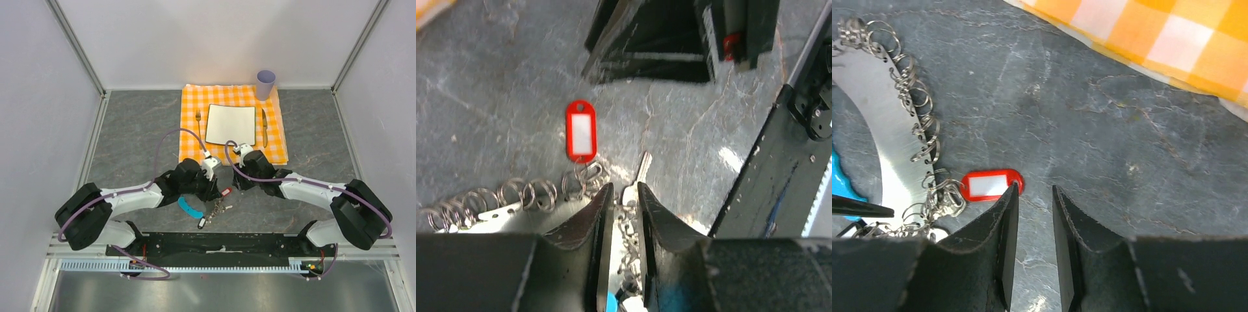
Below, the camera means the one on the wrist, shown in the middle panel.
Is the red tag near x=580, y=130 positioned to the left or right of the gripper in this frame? Left
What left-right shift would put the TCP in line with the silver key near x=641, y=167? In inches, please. Right: 0.5 in
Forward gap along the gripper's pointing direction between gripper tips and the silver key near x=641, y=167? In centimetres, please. 5.1 cm
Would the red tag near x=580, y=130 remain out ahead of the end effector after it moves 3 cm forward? Yes
